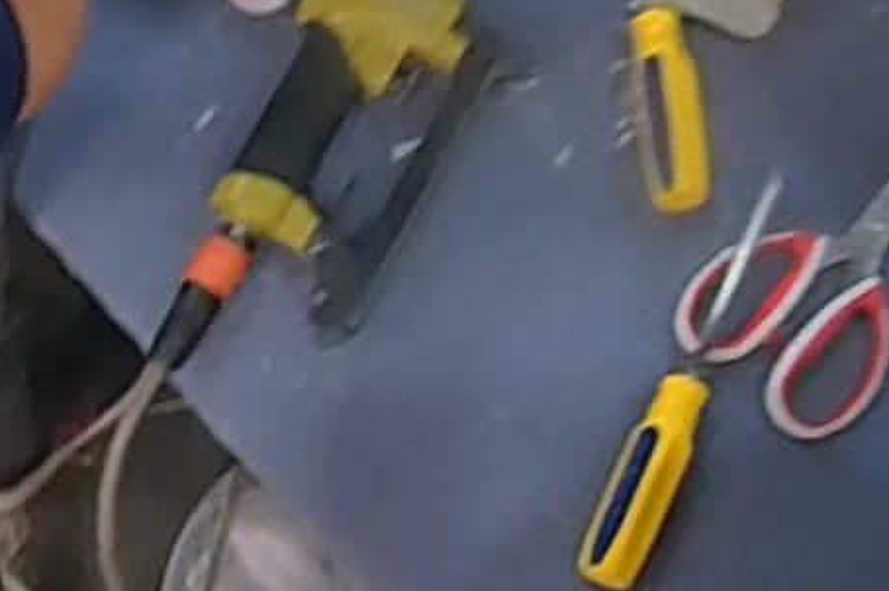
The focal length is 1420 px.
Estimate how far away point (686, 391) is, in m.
0.722
